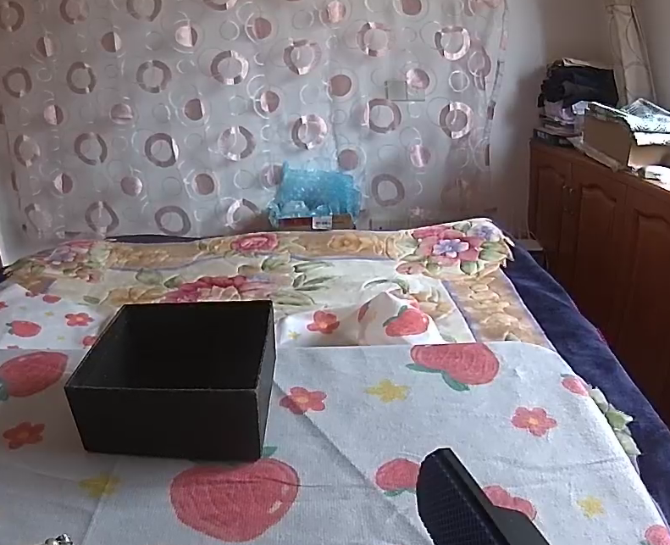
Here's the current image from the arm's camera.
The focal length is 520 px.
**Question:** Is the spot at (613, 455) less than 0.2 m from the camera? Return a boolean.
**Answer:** False

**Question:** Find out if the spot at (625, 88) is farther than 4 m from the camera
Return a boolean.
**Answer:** False

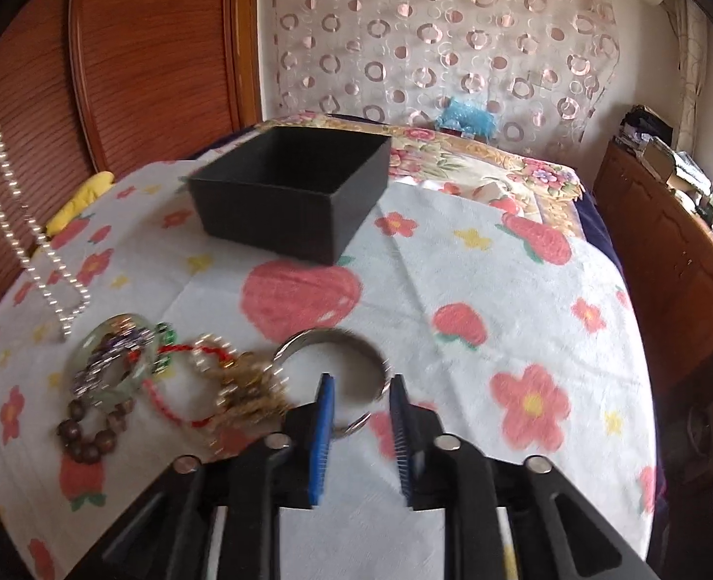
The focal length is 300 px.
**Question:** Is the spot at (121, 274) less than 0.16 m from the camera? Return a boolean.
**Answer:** False

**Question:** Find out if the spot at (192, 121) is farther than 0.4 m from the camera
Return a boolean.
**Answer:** True

